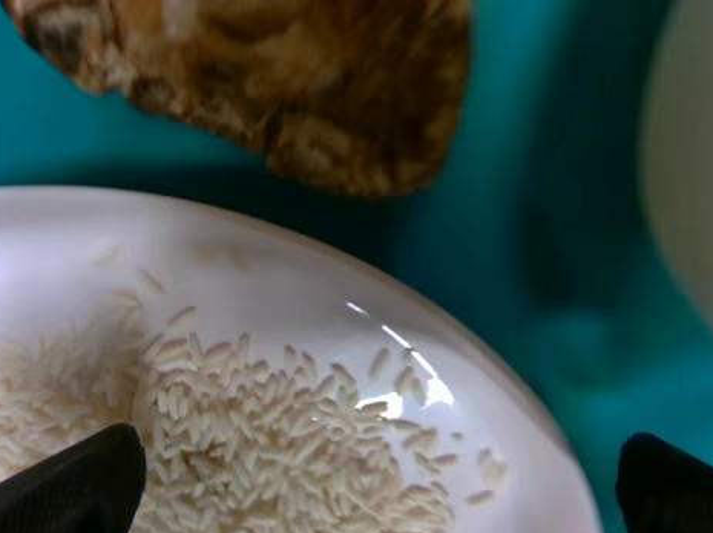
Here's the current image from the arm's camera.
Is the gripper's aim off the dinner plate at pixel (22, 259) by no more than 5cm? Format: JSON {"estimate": false}
